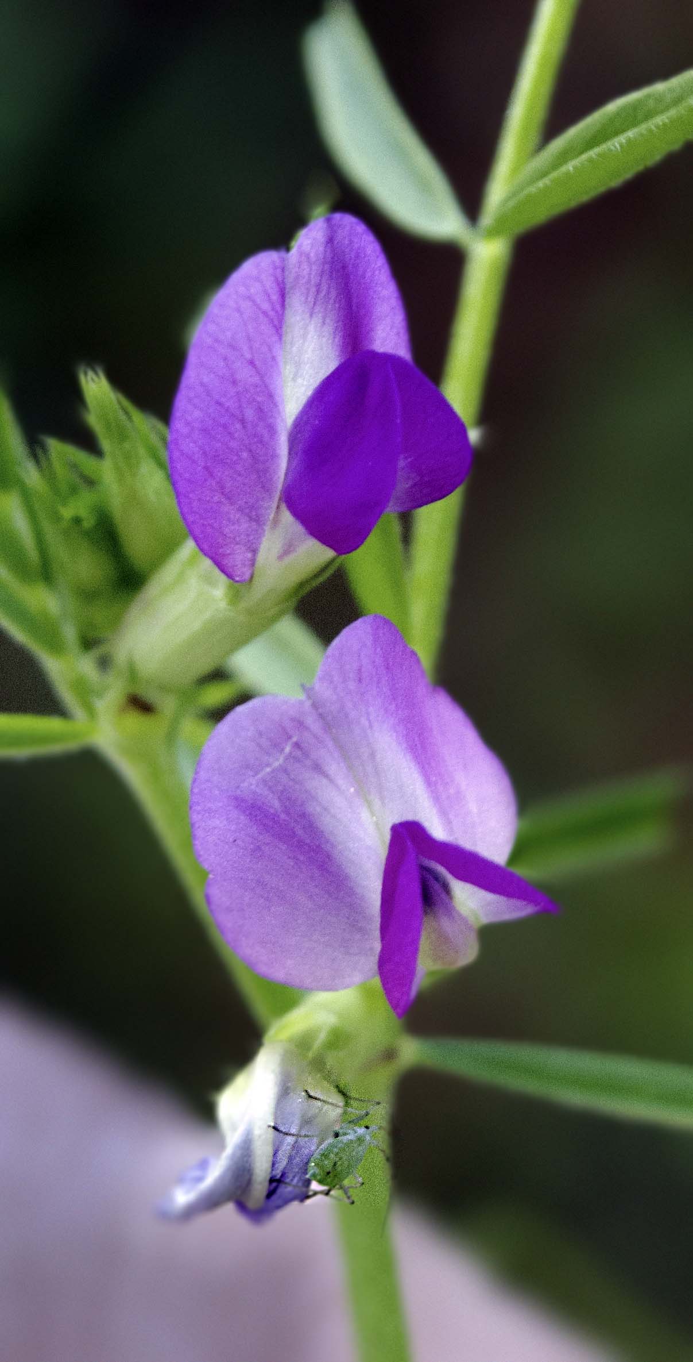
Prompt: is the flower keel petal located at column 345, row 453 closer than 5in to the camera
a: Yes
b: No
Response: a

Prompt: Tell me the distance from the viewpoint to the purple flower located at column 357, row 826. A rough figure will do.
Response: 3in.

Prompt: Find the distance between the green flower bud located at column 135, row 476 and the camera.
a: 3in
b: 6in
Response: a

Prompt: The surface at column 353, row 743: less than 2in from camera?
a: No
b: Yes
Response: a

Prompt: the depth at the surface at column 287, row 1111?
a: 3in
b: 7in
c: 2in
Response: a

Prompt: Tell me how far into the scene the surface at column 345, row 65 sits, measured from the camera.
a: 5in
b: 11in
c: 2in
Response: a

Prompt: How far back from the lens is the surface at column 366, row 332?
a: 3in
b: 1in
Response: a

